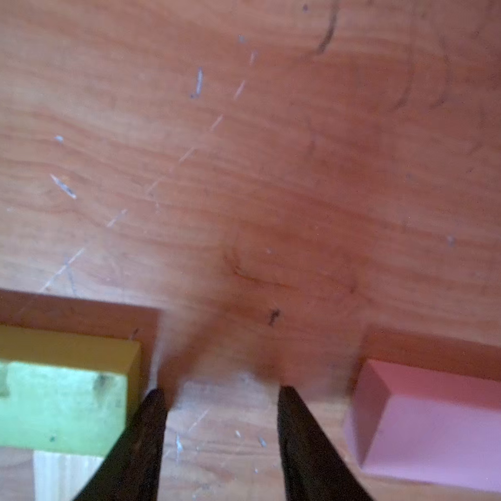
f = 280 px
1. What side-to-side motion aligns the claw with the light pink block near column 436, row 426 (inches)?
right 2.5 in
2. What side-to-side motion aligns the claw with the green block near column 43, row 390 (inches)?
left 2.1 in
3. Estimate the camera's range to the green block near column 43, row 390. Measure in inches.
about 3.2 in
